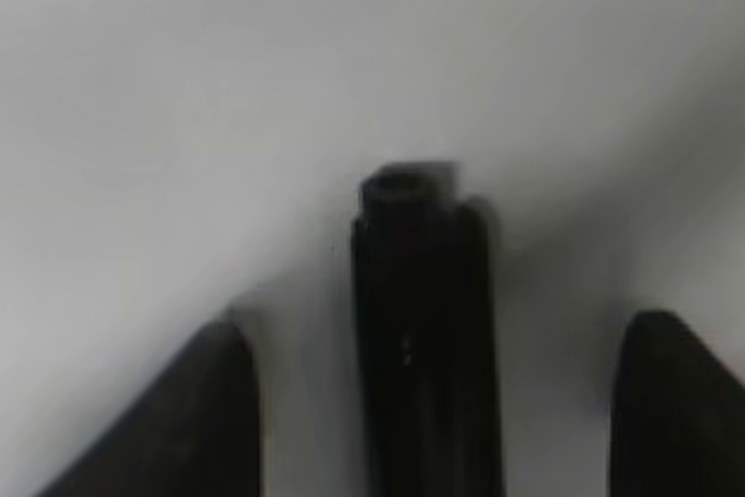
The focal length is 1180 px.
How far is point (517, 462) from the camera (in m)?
0.127
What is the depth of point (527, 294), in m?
0.120
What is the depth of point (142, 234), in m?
0.116
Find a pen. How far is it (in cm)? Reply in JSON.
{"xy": [419, 241], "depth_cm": 11.0}
